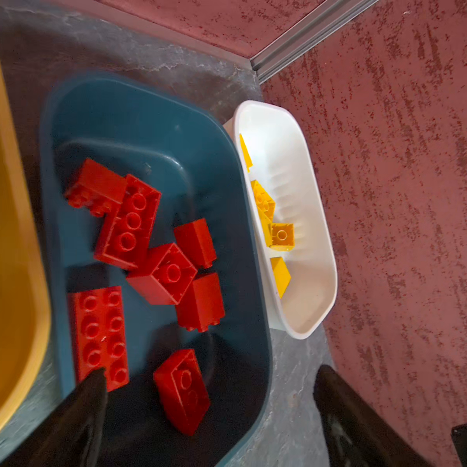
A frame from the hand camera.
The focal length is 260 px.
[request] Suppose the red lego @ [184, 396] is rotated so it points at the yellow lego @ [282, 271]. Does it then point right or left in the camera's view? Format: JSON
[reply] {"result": "right"}
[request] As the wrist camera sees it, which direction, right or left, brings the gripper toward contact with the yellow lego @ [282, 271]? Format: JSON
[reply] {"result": "right"}
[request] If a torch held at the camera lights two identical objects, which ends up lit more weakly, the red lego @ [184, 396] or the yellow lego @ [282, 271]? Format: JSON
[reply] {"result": "the yellow lego"}
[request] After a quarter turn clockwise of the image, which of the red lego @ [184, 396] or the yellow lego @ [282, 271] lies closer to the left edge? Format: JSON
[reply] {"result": "the red lego"}
